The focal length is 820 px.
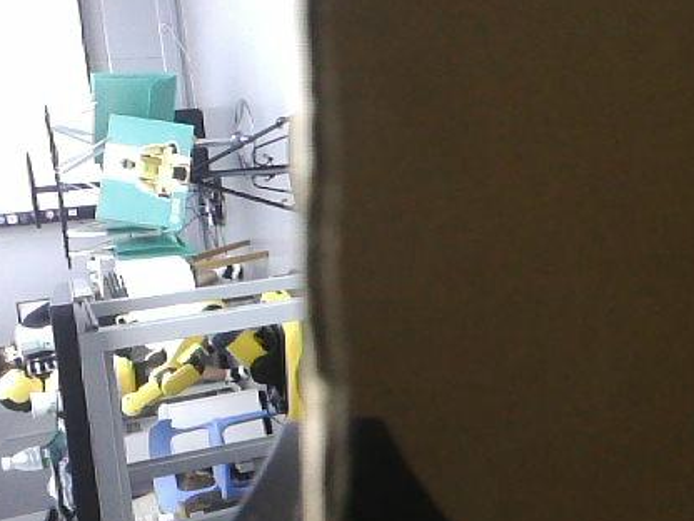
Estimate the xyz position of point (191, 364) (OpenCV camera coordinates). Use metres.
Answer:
(-0.589, 0.394, 3.100)

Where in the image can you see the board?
[603,237]

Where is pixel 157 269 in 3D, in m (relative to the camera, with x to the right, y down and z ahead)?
(-0.741, 0.036, 3.211)

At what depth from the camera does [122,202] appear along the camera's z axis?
2971 millimetres

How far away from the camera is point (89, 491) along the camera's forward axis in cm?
161.1

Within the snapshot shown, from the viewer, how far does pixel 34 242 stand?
4.95 metres

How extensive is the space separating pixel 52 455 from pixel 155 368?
1223 millimetres

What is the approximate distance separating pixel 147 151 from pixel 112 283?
0.51 meters

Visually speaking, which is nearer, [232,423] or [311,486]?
[311,486]

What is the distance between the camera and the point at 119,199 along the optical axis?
2.97 metres

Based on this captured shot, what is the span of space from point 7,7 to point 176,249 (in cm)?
269.2

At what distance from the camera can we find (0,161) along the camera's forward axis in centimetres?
489.6

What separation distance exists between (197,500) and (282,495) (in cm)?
399.8

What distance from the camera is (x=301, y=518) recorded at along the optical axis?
0.09 m

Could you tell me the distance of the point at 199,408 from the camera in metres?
4.10

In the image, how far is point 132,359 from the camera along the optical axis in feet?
10.58
